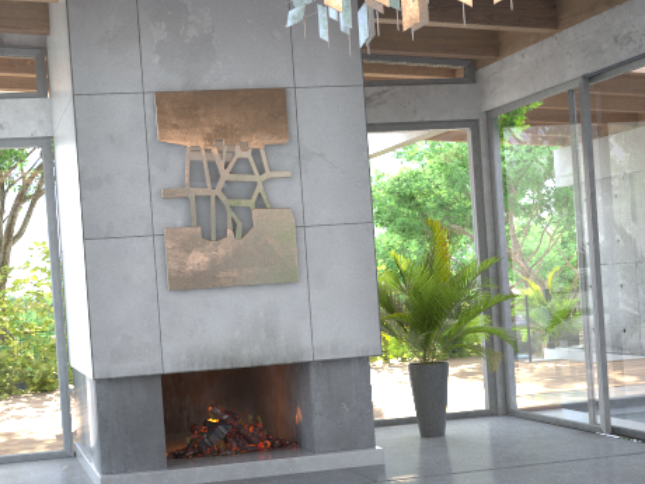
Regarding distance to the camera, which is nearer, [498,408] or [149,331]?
[149,331]

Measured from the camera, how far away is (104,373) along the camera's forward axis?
827 cm

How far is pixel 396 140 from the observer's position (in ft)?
36.8

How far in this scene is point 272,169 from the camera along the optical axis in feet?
28.4

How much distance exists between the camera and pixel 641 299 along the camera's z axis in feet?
30.0

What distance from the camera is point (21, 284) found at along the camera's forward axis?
1024cm

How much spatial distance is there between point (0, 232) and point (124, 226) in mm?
2285

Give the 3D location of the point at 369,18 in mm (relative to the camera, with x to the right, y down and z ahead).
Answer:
(118, -567, 3214)

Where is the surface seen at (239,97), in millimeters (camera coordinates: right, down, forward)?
(-575, -988, 8572)

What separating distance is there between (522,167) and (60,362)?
167 inches

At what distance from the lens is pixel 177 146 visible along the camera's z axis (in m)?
8.48

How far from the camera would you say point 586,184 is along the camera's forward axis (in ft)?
31.7

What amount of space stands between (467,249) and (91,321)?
422cm

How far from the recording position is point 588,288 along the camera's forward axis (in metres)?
9.72

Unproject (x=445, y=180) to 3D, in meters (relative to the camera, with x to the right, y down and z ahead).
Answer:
(1.10, -0.55, 11.31)

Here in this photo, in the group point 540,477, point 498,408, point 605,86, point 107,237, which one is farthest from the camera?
point 498,408

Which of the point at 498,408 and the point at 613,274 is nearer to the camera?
the point at 613,274

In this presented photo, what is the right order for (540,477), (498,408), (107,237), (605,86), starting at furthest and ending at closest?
(498,408), (605,86), (107,237), (540,477)

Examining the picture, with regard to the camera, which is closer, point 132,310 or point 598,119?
point 132,310

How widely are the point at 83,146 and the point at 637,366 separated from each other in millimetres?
4316

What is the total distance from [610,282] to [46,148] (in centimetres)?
467

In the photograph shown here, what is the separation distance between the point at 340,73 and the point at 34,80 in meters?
2.95

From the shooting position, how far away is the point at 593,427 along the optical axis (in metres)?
9.73
